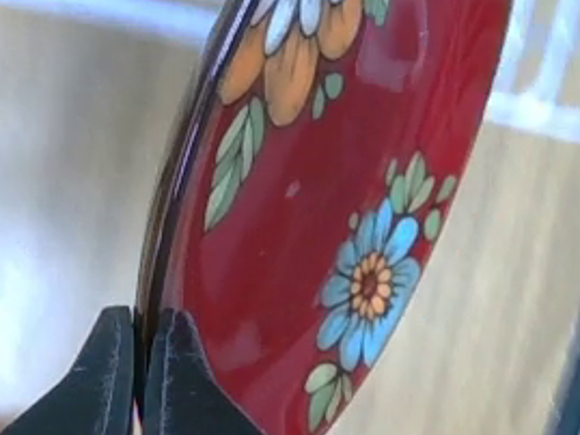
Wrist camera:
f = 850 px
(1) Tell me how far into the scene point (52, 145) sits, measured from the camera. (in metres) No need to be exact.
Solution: 0.35 metres
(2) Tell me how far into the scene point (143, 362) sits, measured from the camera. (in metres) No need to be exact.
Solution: 0.12 metres
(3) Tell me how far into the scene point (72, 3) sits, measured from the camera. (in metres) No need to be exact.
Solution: 0.34 metres
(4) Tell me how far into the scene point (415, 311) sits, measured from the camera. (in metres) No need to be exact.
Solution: 0.39 metres
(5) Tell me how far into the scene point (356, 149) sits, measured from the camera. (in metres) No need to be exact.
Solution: 0.21 metres
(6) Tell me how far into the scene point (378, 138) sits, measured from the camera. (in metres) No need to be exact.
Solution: 0.22 metres
